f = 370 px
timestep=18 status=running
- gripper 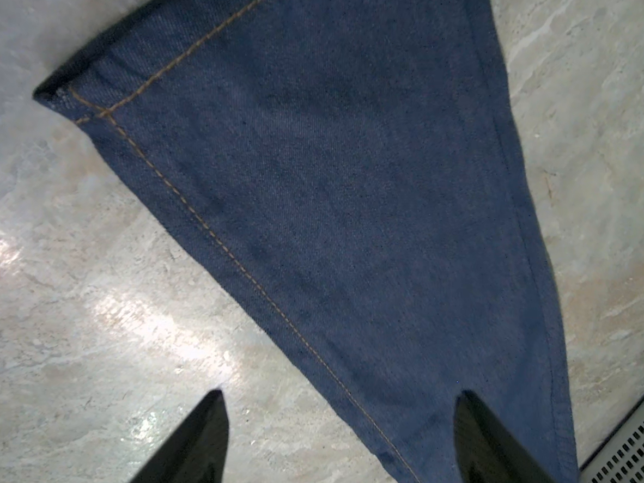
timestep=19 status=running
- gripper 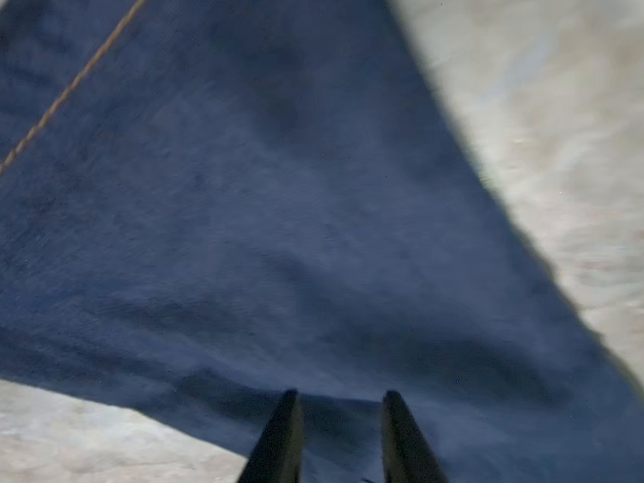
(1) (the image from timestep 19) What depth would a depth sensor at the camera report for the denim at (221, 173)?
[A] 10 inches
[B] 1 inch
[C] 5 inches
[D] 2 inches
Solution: [C]
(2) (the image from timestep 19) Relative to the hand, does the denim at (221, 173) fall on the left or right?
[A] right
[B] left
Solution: [B]
